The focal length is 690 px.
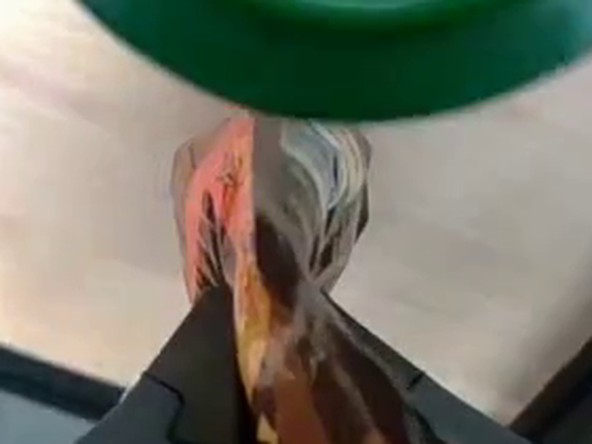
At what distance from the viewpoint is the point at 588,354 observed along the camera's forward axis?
19.4 centimetres

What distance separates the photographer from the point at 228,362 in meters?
0.077

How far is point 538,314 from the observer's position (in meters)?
0.189

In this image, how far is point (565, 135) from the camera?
0.161m

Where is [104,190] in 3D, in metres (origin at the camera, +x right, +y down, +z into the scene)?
(-0.048, -0.008, 0.167)

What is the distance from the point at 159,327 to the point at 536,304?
0.100 meters

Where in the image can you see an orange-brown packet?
(262, 308)

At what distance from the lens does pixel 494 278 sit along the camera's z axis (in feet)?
0.598

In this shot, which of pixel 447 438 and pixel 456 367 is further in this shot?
pixel 456 367

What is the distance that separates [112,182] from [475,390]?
117 millimetres

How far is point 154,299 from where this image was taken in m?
0.186

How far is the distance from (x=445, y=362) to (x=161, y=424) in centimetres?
14.6

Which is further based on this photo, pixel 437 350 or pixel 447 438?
pixel 437 350

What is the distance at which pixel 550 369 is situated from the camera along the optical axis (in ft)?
0.653

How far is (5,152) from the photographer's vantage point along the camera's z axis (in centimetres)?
16.0

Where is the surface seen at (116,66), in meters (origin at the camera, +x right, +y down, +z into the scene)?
(-0.041, -0.035, 0.149)

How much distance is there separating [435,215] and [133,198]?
0.074 m
